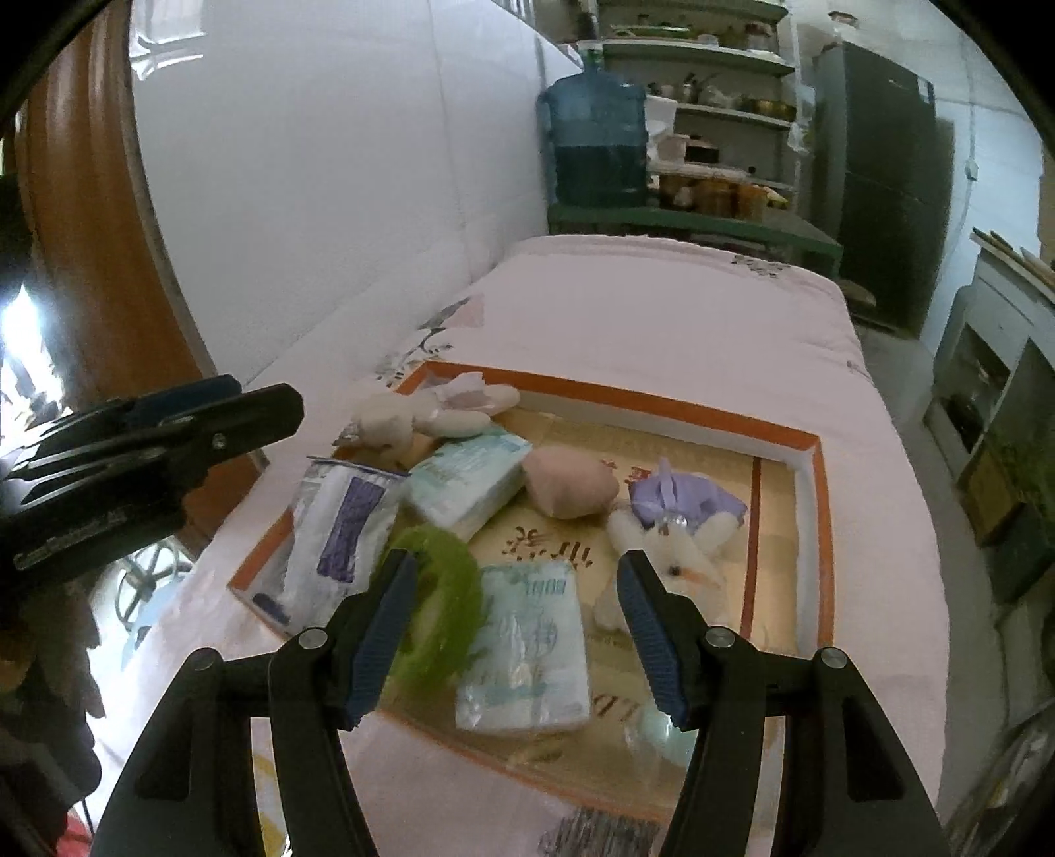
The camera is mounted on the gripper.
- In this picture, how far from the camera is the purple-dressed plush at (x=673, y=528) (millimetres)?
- 168 millimetres
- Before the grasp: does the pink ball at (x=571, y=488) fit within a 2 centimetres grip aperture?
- No
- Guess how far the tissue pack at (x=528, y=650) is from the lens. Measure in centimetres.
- 15.2 centimetres
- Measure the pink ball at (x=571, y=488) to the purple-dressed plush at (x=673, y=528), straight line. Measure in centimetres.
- 6.0 centimetres
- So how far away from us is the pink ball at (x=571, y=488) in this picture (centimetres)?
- 20.9 centimetres
